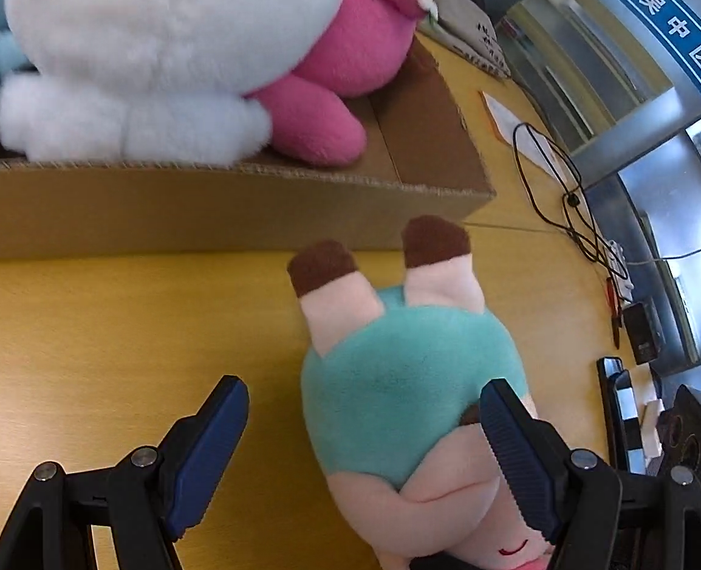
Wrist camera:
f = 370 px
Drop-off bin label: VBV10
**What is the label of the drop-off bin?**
The drop-off bin is labelled VBV10.

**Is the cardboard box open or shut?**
The cardboard box is open at the top.

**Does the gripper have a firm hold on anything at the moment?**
No, its jaws are spread apart and nothing is clamped between them, though the right one is right over or against the teal plush toy.

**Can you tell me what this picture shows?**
A two-fingered gripper is over a yellow wooden table with a plush toy in a teal outfit, next to a cardboard box holding white and pink plush toys, with cables and other items off to the right.

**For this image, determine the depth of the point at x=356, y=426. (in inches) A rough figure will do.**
approx. 5 inches

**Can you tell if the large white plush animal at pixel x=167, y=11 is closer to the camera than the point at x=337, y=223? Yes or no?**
yes

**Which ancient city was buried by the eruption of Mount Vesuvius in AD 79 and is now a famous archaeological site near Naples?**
Pompeii was buried by that eruption.

